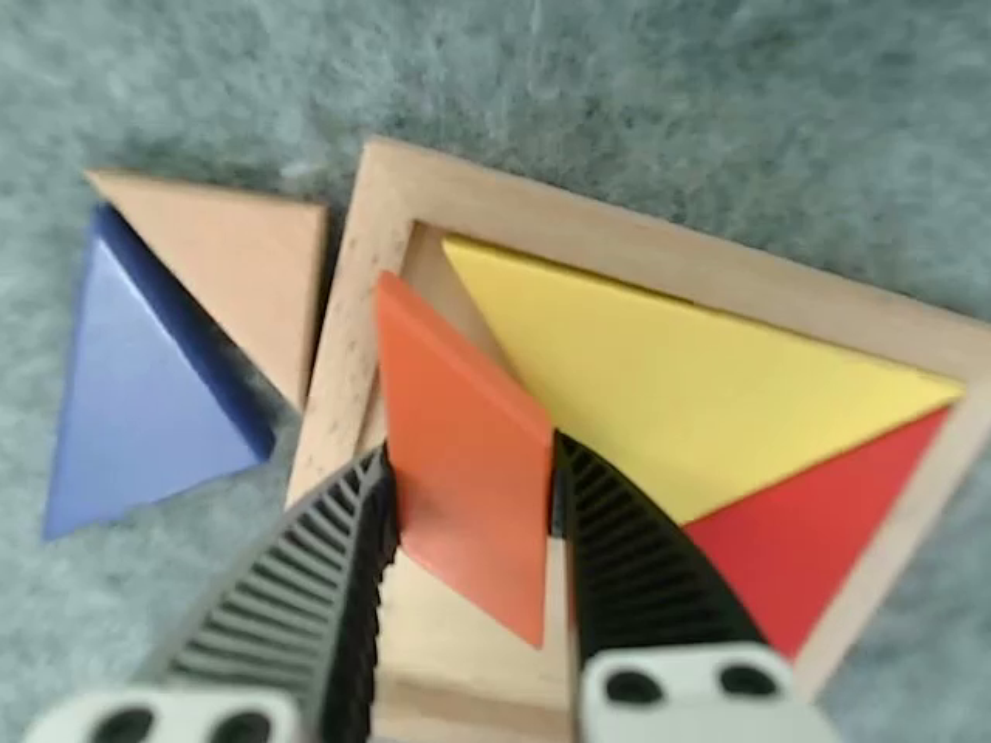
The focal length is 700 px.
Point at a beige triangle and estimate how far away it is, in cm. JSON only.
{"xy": [234, 263], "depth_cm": 10.6}
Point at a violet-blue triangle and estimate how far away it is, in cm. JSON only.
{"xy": [132, 403], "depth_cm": 11.4}
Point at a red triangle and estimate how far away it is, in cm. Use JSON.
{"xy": [790, 528], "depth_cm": 13.2}
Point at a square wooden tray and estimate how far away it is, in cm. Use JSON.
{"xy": [620, 232], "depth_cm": 10.6}
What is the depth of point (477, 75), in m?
0.10
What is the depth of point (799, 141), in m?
0.11
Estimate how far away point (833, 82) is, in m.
0.10
